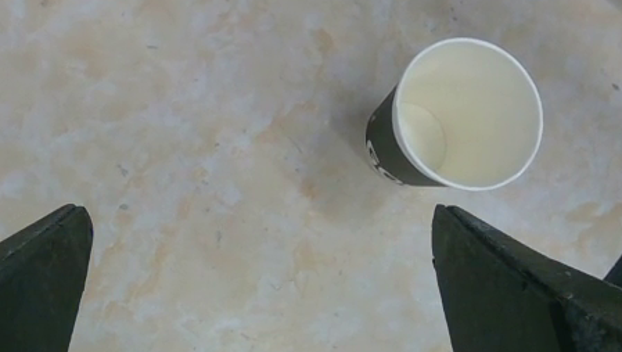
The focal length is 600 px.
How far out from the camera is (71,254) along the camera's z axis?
131 millimetres

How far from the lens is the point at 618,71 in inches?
19.55

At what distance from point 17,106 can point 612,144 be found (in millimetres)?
449

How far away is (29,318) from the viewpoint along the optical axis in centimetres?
10.8

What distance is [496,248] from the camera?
117 mm

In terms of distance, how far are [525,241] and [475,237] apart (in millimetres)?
363

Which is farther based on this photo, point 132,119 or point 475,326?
point 132,119

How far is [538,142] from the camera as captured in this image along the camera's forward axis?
0.35m

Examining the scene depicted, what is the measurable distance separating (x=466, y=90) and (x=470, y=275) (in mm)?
293

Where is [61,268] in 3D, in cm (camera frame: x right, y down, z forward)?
(-5.4, 2.0, 12.6)

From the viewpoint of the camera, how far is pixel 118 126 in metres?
0.41

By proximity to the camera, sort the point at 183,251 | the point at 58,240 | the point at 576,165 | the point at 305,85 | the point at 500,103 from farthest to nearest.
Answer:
the point at 576,165, the point at 305,85, the point at 183,251, the point at 500,103, the point at 58,240

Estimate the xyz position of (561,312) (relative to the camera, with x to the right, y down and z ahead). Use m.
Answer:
(0.036, 0.020, 0.090)

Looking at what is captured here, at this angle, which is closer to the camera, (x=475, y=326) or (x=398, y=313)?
(x=475, y=326)

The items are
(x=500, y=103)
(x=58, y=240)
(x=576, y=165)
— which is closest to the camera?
(x=58, y=240)

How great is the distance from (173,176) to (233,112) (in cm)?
6.3

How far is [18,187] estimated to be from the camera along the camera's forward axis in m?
0.39

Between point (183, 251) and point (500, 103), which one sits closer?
point (500, 103)

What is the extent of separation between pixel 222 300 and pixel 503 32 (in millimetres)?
298

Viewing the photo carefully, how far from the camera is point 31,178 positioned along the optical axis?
0.40 metres

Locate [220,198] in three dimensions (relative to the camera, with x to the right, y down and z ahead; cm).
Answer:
(-6.4, 1.6, 42.0)

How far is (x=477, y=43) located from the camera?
349 millimetres

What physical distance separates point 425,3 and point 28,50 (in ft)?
0.98
